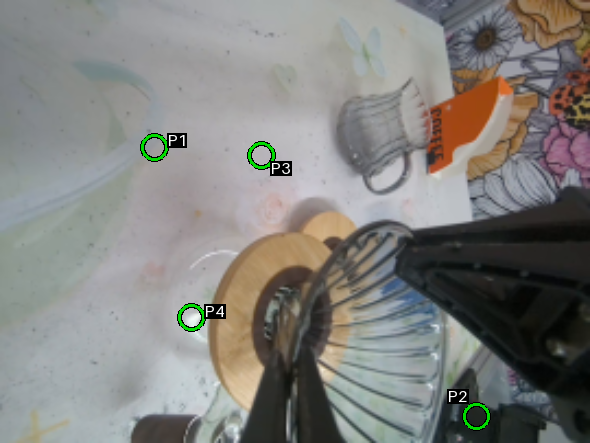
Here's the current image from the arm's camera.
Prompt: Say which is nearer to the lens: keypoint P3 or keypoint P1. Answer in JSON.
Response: {"answer": "keypoint P1"}

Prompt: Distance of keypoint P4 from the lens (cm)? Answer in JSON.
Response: {"answer_cm": 24.3}

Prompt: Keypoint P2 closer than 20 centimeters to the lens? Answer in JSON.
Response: {"answer": false}

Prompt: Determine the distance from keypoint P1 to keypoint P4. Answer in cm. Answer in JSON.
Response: {"answer_cm": 14.6}

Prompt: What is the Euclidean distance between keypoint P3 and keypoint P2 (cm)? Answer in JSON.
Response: {"answer_cm": 55.8}

